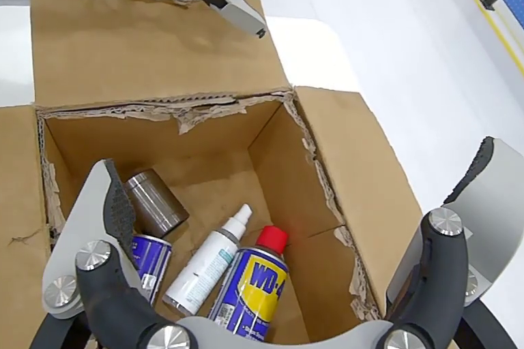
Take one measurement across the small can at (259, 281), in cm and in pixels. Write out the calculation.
Physical size ≈ 6.0 cm
Edges: (229, 271), (282, 290)
Size in pixels = sqrt((282 - 229)^2 + (290 - 271)^2) = 56 px
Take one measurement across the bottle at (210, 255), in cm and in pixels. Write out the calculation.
Physical size ≈ 3.7 cm
Edges: (199, 248), (227, 267)
Size in pixels = sqrt((227 - 199)^2 + (267 - 248)^2) = 34 px
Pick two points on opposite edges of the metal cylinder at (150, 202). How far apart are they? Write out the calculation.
Physical size ≈ 7.2 cm
Edges: (130, 178), (172, 230)
Size in pixels = sqrt((172 - 130)^2 + (230 - 178)^2) = 67 px
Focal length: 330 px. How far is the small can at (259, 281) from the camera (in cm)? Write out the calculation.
Depth = focal length * physical size / size in pixels = 330 * 6.0 / 56 = 35.4 cm
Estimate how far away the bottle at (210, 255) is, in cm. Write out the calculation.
Depth = focal length * physical size / size in pixels = 330 * 3.7 / 34 = 35.9 cm
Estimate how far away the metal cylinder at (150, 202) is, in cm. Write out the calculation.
Depth = focal length * physical size / size in pixels = 330 * 7.2 / 67 = 35.5 cm
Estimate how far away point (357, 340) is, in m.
0.061
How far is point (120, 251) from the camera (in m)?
0.086
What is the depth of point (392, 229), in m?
0.325
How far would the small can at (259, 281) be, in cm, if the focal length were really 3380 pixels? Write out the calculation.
Depth = focal length * physical size / size in pixels = 3380 * 6.0 / 56 = 362.1 cm
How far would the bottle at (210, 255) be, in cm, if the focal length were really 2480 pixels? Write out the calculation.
Depth = focal length * physical size / size in pixels = 2480 * 3.7 / 34 = 269.9 cm
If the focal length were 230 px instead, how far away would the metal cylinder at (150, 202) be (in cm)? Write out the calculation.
Depth = focal length * physical size / size in pixels = 230 * 7.2 / 67 = 24.7 cm
